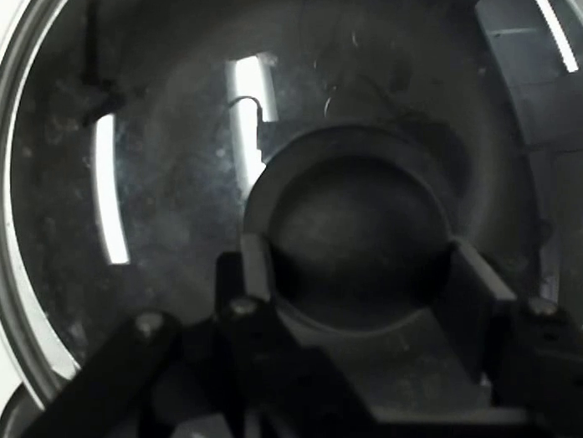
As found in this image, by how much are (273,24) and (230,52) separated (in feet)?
0.06

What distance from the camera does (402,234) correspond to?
16.4 cm

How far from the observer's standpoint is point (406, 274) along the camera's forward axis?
164 millimetres

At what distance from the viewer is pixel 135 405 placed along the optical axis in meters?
0.10

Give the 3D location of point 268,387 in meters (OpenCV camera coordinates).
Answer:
(-0.004, 0.027, 0.098)

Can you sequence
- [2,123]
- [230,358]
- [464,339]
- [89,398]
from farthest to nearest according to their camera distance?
[2,123]
[464,339]
[230,358]
[89,398]

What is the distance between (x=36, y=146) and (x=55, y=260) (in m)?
0.04

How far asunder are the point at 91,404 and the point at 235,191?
12.8 centimetres

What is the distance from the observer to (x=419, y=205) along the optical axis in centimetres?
16.5

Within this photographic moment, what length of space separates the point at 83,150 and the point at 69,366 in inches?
3.19

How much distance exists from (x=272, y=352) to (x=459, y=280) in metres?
0.07

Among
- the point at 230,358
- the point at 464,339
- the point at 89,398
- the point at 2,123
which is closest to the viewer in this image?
the point at 89,398

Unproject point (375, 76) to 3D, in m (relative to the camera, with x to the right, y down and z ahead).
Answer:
(0.029, -0.050, 0.220)

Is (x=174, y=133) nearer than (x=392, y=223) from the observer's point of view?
No

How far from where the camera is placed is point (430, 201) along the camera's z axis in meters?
0.17

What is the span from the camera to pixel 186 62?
21.6 cm

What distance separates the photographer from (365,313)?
16.6 centimetres

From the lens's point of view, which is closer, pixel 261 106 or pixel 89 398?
pixel 89 398

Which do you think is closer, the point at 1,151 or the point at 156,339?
the point at 156,339

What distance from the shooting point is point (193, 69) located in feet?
0.71

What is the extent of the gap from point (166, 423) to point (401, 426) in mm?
46

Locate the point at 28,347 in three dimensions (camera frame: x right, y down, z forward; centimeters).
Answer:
(-9.7, 4.7, 21.9)

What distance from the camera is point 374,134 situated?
0.584ft
